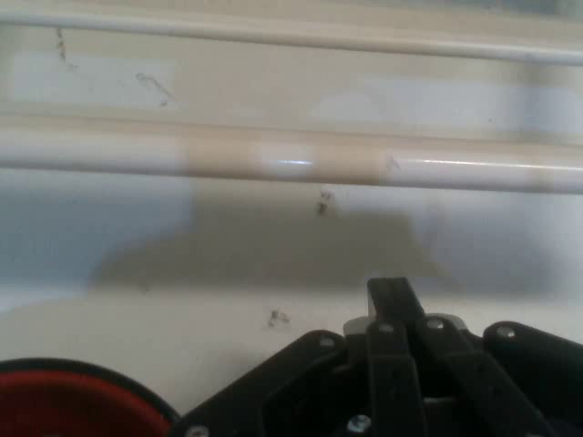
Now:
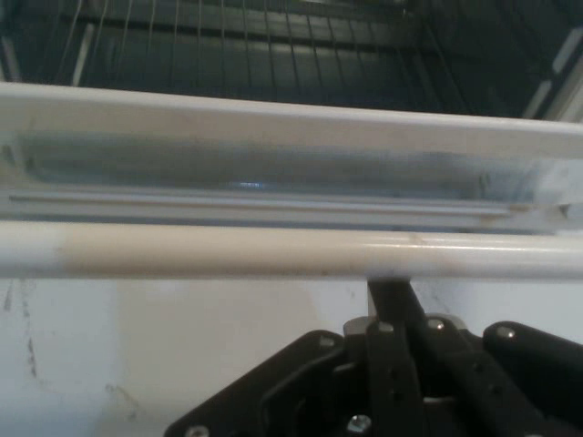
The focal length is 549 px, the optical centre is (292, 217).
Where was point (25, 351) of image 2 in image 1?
[53, 38]
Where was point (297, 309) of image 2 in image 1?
[344, 21]
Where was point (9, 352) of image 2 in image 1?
[36, 37]
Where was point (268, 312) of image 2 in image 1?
[311, 21]
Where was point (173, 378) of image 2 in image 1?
[206, 76]
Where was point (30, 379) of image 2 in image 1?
[59, 63]
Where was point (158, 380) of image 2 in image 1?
[191, 76]
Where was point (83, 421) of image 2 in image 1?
[114, 107]
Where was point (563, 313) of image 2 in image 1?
out of view
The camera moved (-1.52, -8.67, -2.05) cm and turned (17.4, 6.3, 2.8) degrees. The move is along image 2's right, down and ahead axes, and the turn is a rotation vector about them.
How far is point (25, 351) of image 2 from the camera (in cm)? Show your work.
Match in image 1: (53, 38)
Lens distortion: small
Without the rotation = (53, 38) rotated by (-17.4, -6.3, -2.8) degrees = (-14, 219)
Disparity in y = 219 - 351 = -132 px
Pixels from centre = 219 - 217 = 2 px
Depth = (focal length * move down - pixels from centre * move ahead) / disparity = (549 * (-8.67) - 2 * (-2.05)) / (-132) = (-4759.83 - (-4.1)) / (-132) = -4755.73 / (-132) = 36.0 cm
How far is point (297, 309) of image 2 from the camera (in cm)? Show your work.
Match in image 1: (344, 21)
Lens distortion: small
Without the rotation = (344, 21) rotated by (-17.4, -6.3, -2.8) degrees = (277, 195)
Disparity in y = 195 - 309 = -114 px
Pixels from centre = 195 - 217 = -22 px
Depth = (focal length * move down - pixels from centre * move ahead) / disparity = (549 * (-8.67) - (-22) * (-2.05)) / (-114) = (-4759.83 - 45.1) / (-114) = -4804.93 / (-114) = 42.1 cm
